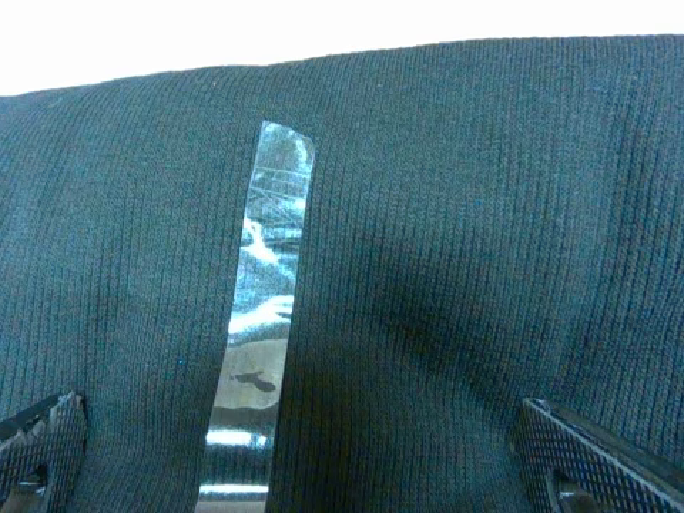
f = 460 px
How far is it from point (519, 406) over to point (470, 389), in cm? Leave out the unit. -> 1.1
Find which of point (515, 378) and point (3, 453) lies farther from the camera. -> point (515, 378)
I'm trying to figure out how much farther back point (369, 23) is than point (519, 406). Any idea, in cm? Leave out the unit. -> 14.0
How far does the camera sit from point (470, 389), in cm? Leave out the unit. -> 10.9
